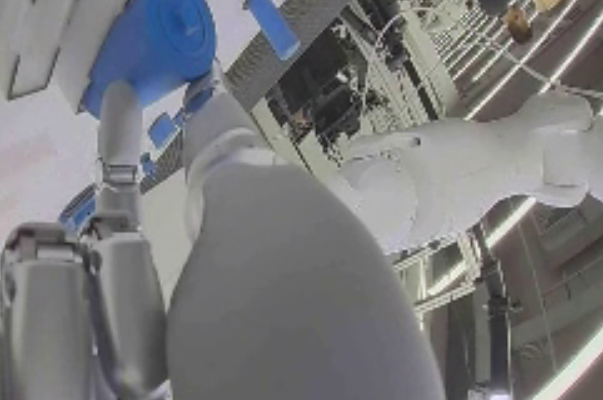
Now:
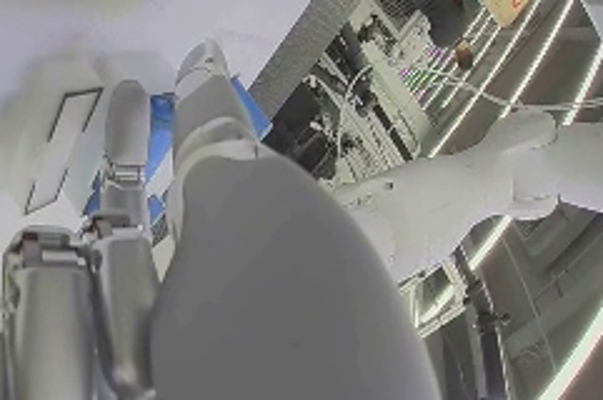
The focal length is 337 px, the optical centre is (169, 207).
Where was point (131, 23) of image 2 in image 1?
out of view
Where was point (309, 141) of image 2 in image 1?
[333, 92]
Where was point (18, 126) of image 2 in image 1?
out of view
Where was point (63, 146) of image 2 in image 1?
[53, 15]
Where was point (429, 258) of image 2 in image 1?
[449, 228]
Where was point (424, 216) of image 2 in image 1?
[450, 179]
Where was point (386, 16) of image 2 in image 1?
out of view
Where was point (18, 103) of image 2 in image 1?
out of view
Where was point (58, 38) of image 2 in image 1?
out of view
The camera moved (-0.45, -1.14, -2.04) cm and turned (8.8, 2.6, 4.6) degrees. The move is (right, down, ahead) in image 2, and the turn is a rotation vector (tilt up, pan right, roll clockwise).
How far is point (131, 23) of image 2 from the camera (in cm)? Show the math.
Same point in image 1: out of view, so can't triangulate
Estimated depth: about 12.4 cm
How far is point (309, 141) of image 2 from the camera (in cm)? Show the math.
Same point in image 1: (333, 92)
Lens distortion: too large to triangulate
Estimated depth: about 184.2 cm
